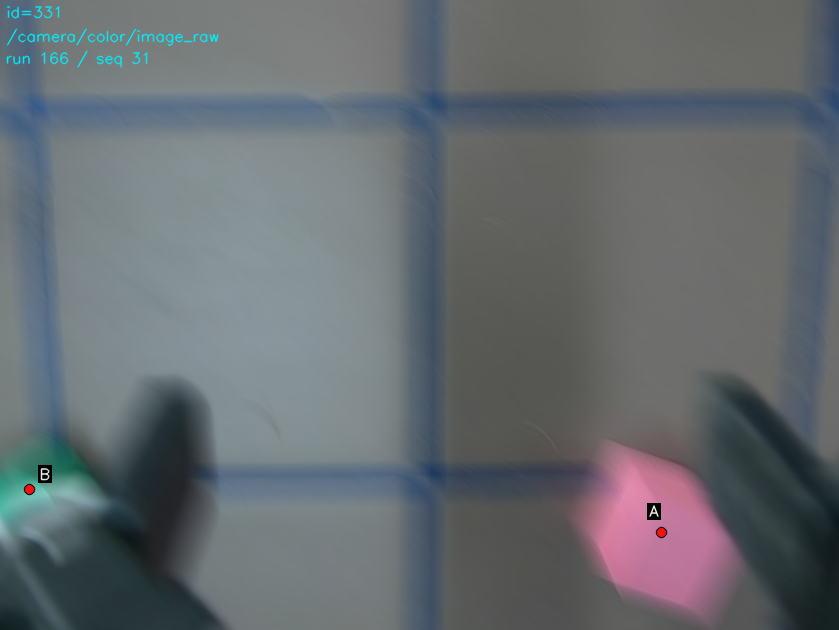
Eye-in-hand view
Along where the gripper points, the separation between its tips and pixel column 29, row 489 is 0.285 m.
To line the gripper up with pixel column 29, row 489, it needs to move 0.227 m left.
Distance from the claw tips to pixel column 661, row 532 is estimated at 0.374 m.
